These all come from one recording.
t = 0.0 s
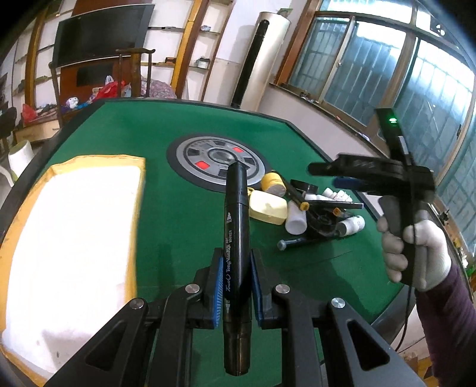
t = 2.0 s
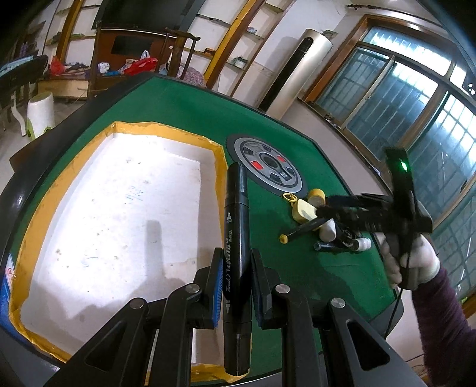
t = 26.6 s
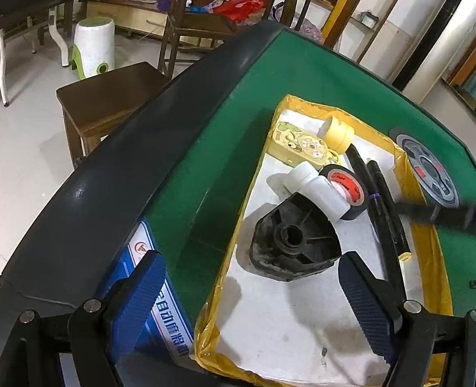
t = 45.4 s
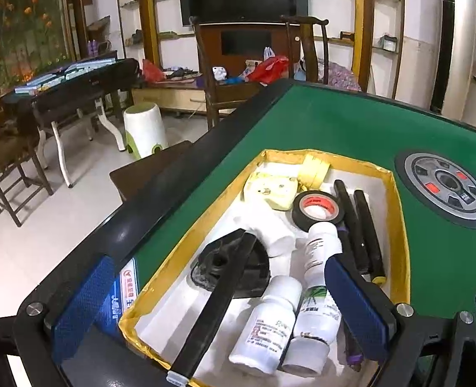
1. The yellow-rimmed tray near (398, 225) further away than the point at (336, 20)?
no
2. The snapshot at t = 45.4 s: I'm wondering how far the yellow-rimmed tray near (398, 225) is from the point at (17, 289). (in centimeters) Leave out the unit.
156.4
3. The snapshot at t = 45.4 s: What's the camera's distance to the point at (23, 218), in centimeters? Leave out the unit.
130.7
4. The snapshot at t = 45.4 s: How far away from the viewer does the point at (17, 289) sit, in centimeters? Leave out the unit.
90.0
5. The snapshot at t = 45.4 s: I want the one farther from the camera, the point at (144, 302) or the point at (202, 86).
point at (202, 86)
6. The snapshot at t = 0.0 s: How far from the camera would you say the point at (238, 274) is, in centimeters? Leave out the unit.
10.2
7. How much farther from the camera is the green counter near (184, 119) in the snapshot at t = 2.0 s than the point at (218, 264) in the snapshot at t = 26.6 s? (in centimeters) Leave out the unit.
20.9
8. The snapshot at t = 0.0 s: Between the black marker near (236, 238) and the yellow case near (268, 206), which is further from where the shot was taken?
yellow case
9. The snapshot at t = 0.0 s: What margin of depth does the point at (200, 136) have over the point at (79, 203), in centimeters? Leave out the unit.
24.7
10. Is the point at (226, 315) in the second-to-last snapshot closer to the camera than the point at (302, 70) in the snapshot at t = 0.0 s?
yes
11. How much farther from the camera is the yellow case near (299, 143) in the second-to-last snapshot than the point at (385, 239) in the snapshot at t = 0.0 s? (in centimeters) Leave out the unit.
8.8
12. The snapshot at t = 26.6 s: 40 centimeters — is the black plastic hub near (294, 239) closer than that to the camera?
yes
